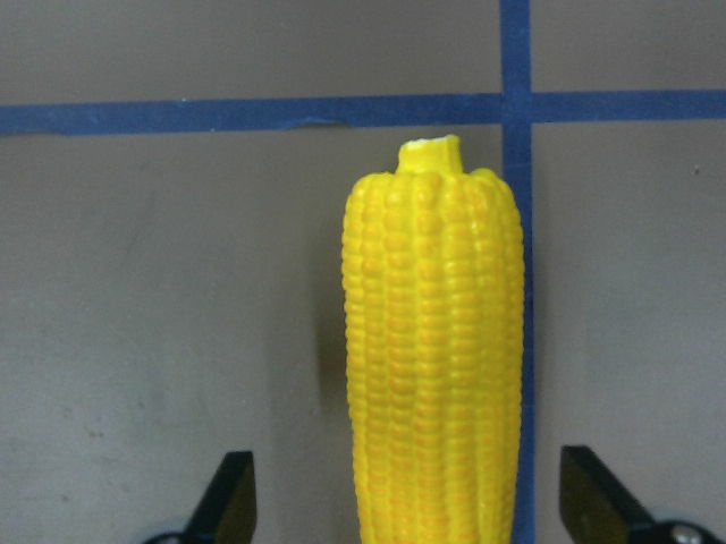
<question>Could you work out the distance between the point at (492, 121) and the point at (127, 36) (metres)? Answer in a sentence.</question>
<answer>A straight line from the point at (492, 121) to the point at (127, 36) would be 0.116m long.</answer>
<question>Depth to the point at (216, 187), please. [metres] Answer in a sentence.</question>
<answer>The range from the camera to the point at (216, 187) is 0.167m.</answer>
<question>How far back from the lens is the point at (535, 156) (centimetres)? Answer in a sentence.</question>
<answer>The range from the camera to the point at (535, 156) is 17.2cm.</answer>
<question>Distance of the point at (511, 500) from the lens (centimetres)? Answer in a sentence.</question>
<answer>In camera coordinates, the point at (511, 500) has a depth of 15.1cm.</answer>
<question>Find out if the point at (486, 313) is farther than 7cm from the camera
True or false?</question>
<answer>True</answer>
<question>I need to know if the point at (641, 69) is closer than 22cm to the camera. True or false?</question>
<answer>True</answer>
